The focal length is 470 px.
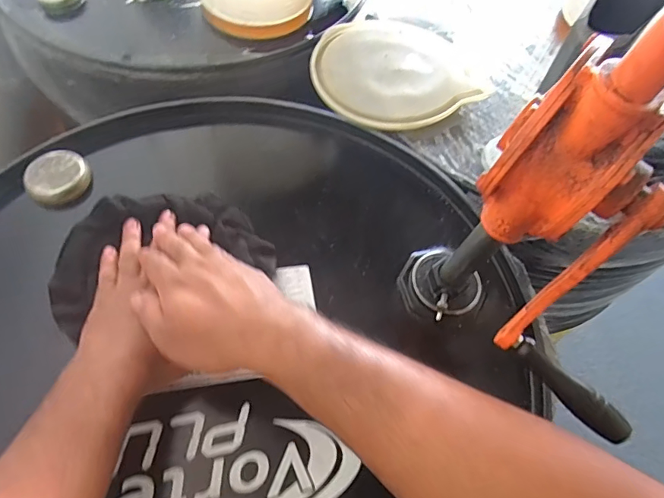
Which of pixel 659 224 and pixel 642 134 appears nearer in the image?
pixel 642 134

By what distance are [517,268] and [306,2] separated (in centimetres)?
49.0

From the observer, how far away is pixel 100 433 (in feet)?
0.95

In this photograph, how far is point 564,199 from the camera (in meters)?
0.29

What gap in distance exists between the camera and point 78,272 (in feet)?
1.43

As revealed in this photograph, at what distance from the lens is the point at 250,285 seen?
13.83 inches

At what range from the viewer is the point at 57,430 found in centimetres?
28.0

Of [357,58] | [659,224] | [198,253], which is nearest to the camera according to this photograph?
[659,224]

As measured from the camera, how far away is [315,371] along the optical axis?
0.29 meters

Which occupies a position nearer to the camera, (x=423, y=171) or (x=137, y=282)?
(x=137, y=282)

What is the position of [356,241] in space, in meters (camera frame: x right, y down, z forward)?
(0.025, -0.007, 0.479)

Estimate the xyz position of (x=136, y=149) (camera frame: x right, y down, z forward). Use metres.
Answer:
(-0.398, -0.203, 0.950)

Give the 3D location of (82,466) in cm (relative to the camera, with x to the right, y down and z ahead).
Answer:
(-14.5, 12.7, 27.2)

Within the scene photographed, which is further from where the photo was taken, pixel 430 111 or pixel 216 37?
pixel 216 37

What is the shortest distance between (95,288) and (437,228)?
0.34 meters

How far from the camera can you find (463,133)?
0.57 m

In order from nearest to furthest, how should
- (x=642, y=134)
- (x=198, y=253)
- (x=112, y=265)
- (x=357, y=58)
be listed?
(x=642, y=134) → (x=198, y=253) → (x=112, y=265) → (x=357, y=58)

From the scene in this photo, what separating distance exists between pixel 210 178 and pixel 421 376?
2.639ft

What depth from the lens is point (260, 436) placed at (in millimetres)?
378

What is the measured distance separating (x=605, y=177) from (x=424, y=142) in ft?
1.01

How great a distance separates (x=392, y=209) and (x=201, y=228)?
0.670ft

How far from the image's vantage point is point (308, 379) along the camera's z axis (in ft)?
0.94

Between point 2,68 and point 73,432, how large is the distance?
2.099ft
